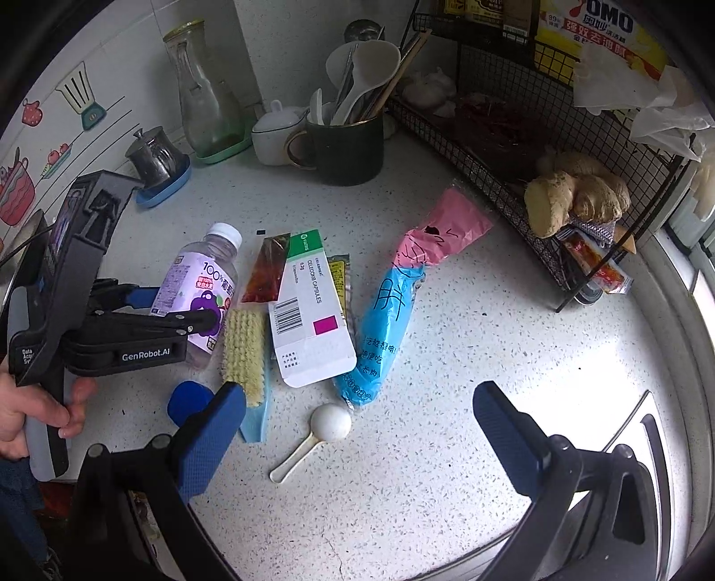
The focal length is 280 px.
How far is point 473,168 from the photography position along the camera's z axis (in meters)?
0.26

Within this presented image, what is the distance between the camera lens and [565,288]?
0.20 meters

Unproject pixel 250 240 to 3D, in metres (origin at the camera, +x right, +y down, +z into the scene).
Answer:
(-0.123, -0.071, 0.284)

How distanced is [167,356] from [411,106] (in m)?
0.40

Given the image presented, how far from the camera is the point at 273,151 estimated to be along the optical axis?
0.31 m

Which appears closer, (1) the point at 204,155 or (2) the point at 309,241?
(2) the point at 309,241

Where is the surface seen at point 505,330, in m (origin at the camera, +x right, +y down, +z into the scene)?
(0.126, 0.023, 0.214)

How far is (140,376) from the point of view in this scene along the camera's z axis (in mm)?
217

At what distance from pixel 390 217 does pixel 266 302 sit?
0.16m

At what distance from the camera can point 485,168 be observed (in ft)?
0.81

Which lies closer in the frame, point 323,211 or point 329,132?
point 329,132

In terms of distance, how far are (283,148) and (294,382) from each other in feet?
0.89

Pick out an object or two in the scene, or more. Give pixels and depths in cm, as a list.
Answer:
- white scoop (330,422): 18.4 cm
- pink-and-blue wrapper (393,309): 19.3 cm

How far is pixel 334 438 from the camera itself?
18.2 centimetres

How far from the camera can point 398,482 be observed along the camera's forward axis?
0.549ft

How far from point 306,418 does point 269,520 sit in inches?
3.75

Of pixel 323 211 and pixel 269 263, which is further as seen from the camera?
pixel 323 211

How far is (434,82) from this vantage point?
0.28 m
